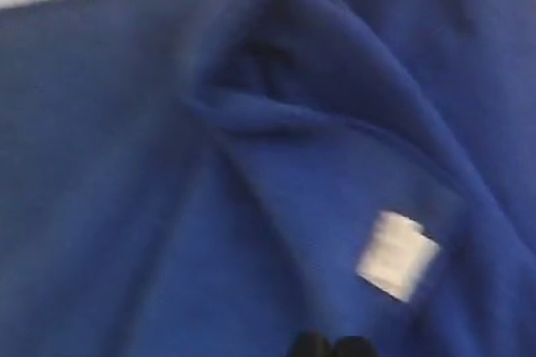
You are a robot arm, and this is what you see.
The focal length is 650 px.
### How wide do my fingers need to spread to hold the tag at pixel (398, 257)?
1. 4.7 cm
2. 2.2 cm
2.

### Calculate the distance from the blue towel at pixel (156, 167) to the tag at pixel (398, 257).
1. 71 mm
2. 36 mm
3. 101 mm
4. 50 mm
3.

